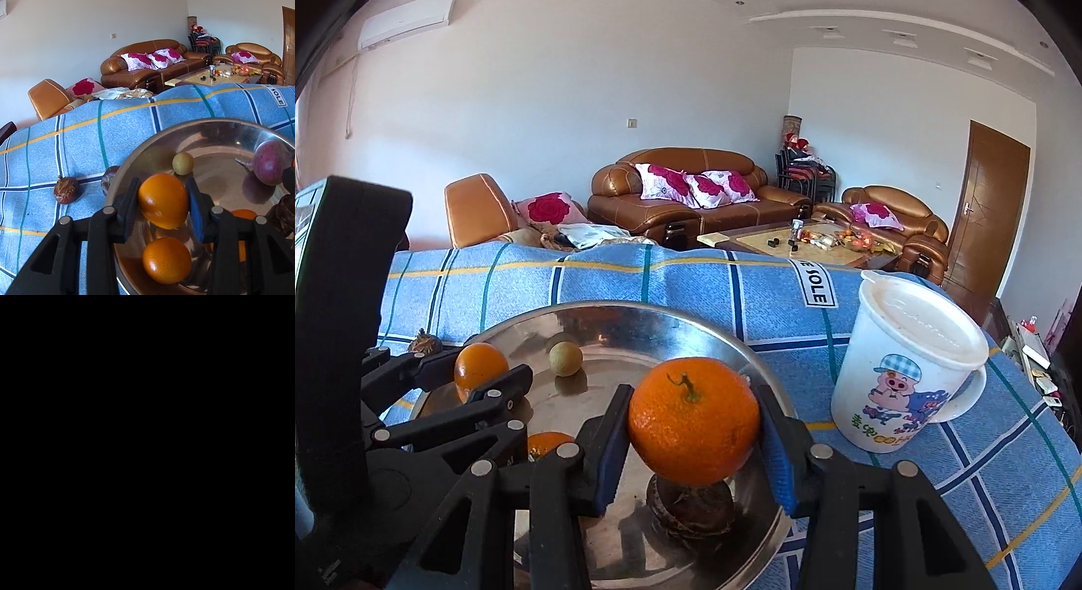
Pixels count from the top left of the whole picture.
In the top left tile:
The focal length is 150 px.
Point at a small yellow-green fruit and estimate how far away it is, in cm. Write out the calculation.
Location: (183, 163)
Edges: (183, 152), (183, 175)
Span in the image = 175 − 152 = 23 px
Real span ≈ 2.7 cm
Depth = focal length × real span ÷ span in the image = 150 × 2.7 ÷ 23 = 17.6 cm
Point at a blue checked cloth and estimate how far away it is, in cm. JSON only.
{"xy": [69, 136], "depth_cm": 19.3}
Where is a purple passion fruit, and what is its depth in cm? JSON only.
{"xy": [271, 162], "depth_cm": 12.7}
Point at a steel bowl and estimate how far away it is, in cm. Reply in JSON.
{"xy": [191, 129], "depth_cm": 18.9}
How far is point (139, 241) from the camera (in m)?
0.113
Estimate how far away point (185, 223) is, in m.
0.131
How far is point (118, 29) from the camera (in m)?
2.016
